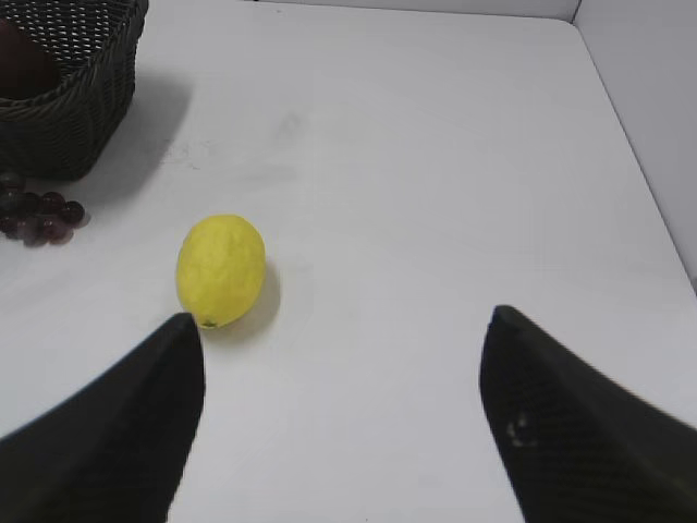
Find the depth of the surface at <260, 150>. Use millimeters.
~503 mm
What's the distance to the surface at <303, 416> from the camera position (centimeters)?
~34.6 cm
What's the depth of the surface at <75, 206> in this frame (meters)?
~0.429 m
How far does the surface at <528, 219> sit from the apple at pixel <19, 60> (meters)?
~0.444 m
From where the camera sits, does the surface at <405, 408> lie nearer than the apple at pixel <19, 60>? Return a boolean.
true
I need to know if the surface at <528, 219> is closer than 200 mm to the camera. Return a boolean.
false
